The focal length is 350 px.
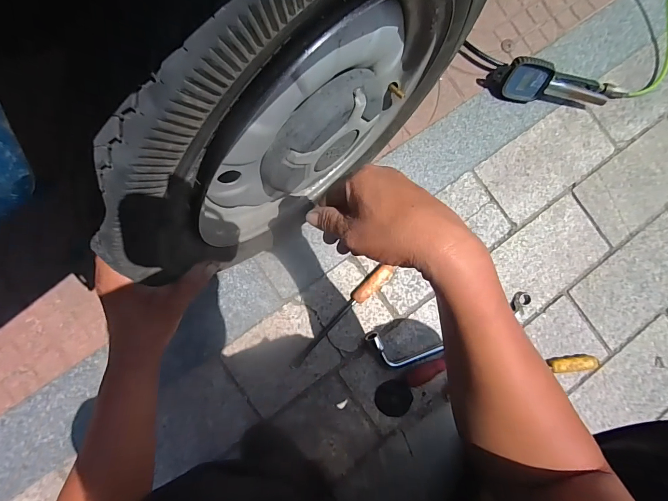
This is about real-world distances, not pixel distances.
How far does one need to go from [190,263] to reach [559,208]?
0.721m

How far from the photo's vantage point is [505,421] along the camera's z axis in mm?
280

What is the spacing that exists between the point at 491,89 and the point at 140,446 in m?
0.829

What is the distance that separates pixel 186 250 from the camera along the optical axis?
1.046ft

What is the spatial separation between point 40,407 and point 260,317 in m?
0.384

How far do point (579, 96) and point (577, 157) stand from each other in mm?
122

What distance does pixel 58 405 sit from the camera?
0.581m

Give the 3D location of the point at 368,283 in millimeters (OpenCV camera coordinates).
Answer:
(64, 61, 649)

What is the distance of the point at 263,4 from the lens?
0.520 ft

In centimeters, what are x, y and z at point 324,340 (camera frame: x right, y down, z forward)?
(-1.8, 16.8, 64.5)

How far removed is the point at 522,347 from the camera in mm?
281

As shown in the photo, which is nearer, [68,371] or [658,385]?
[68,371]

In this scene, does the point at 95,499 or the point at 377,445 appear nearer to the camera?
the point at 95,499

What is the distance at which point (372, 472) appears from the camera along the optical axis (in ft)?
2.066

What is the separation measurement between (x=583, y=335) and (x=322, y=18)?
2.504ft

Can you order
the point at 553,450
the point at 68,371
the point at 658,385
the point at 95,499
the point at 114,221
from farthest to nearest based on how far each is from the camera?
the point at 658,385, the point at 68,371, the point at 95,499, the point at 553,450, the point at 114,221

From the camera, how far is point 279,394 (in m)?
0.629

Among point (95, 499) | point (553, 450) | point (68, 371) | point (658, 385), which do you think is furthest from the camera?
point (658, 385)

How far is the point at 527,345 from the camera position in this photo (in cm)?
28.5

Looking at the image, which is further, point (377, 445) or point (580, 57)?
point (580, 57)

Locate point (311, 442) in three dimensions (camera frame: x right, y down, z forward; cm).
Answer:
(-4.1, 34.4, 62.2)

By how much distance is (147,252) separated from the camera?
264 millimetres

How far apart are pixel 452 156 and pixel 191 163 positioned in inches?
23.75
